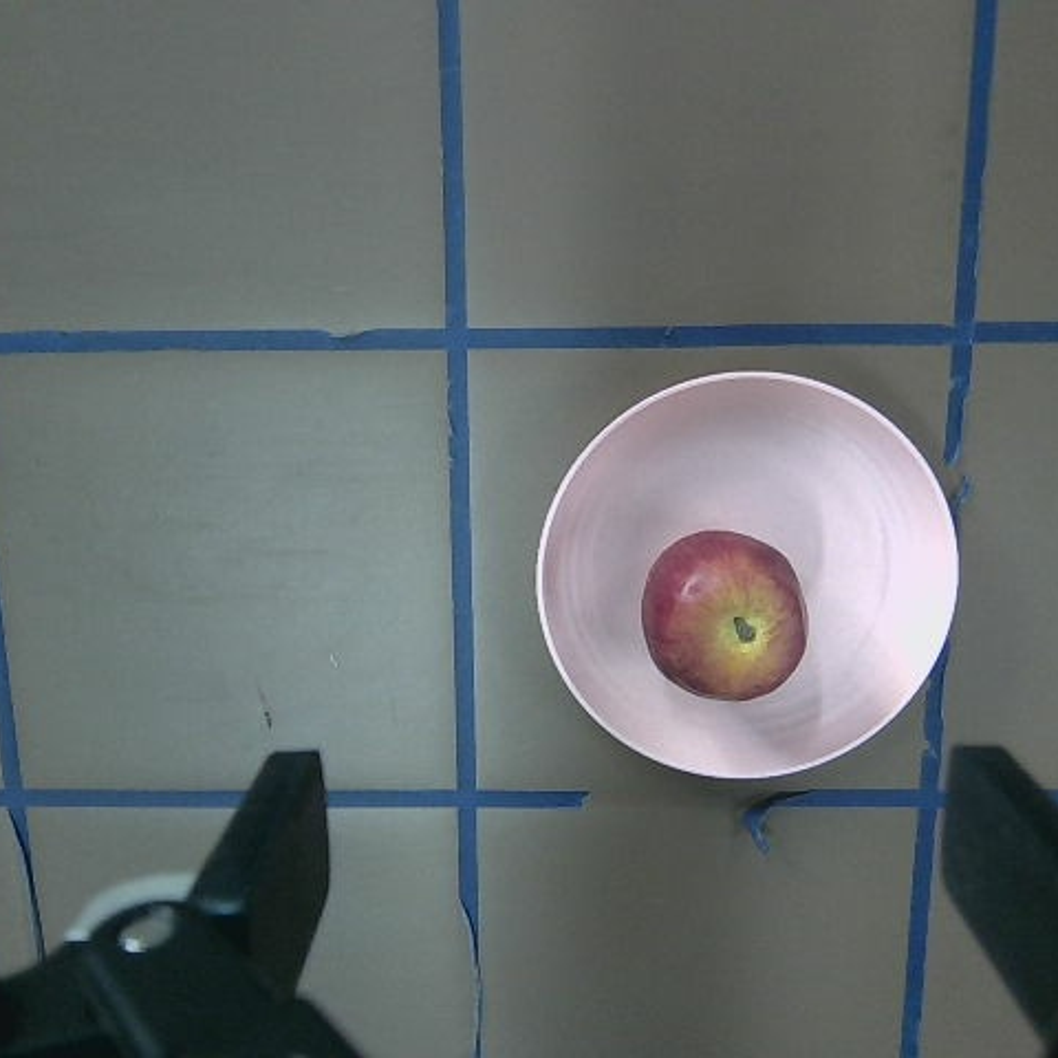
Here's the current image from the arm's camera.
### Is the breadth of the wide pink plate at (849, 472) smaller than 3 inches? Answer yes or no.
No

### Could you tell me the width of the red apple at (721, 616)? A rough figure will do. Reply in plain English.
roughly 3 inches

### Can you measure the red apple at (721, 616) to the wide pink plate at (849, 472)? A rough figure will do. Reply in plain English.
It comes to 4 inches.

